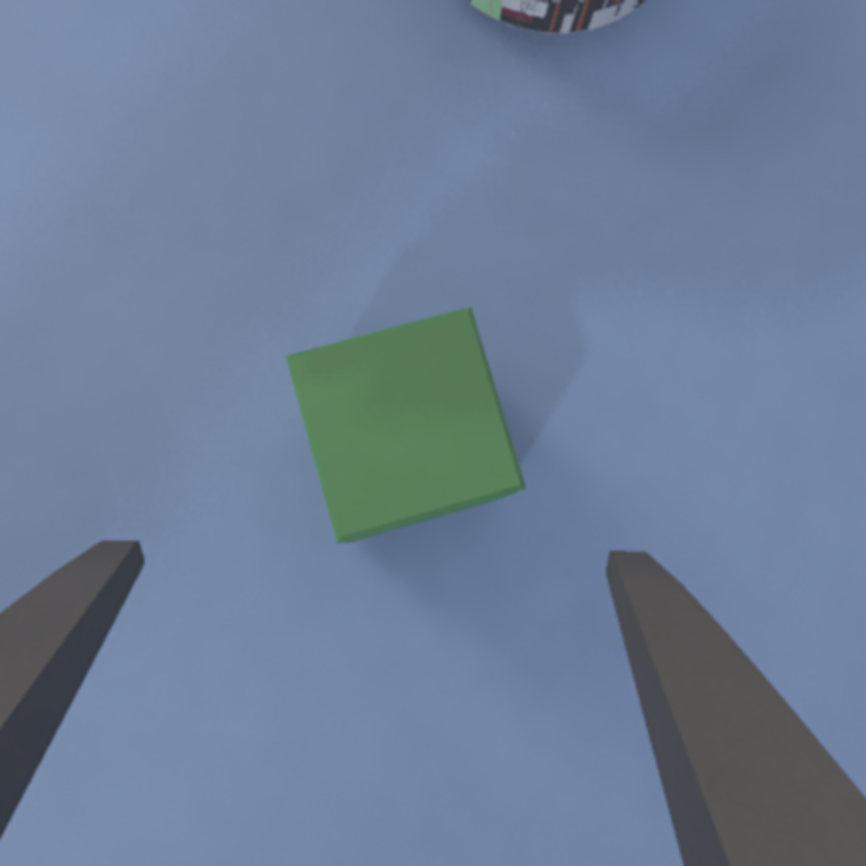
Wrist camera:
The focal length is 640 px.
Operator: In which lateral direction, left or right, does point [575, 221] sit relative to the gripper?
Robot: Easy: right.
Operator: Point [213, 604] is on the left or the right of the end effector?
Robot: Left, that's it.
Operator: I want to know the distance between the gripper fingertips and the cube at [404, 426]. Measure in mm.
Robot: I'd put it at 50 mm.
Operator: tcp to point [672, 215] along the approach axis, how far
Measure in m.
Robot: 0.14 m forward.
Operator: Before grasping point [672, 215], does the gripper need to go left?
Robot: no
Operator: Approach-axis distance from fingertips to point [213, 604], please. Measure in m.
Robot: I'd say 0.05 m.
